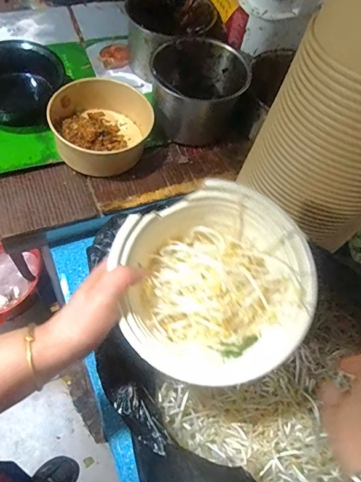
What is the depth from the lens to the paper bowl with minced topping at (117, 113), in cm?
62.8
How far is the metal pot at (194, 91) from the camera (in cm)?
64.0
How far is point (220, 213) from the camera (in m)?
0.31
